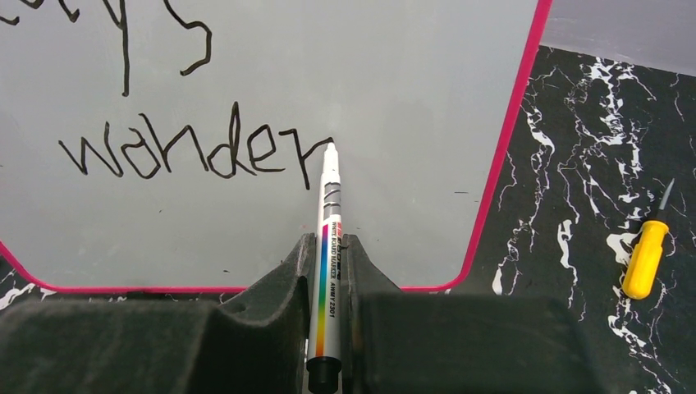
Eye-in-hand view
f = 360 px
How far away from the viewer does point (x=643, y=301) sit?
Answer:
Point (x=643, y=301) sits about 0.305 metres away.
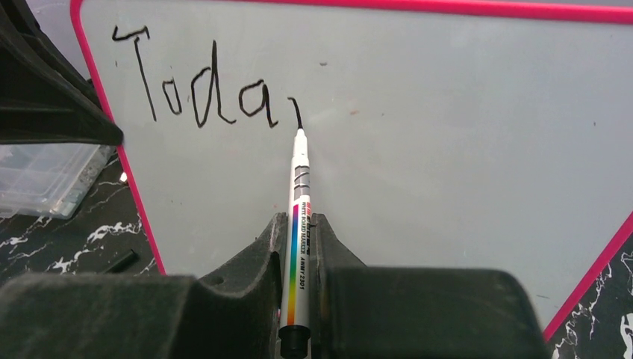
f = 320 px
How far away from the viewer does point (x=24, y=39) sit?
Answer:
Point (x=24, y=39) sits about 0.200 metres away.
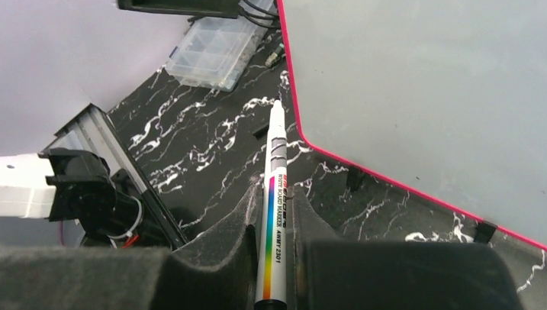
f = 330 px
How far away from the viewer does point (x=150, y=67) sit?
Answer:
Point (x=150, y=67) sits about 0.717 metres away.
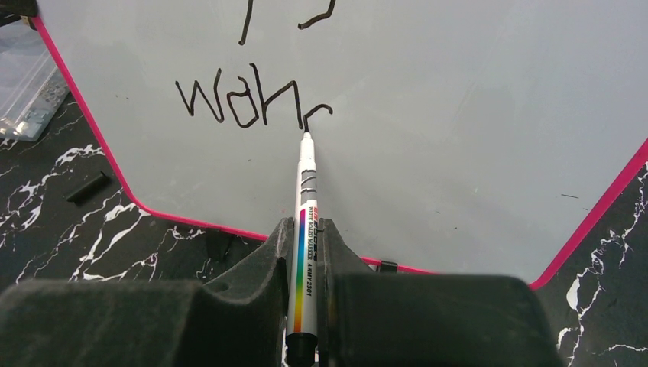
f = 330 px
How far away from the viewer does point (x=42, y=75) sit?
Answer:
Point (x=42, y=75) sits about 0.383 metres away.
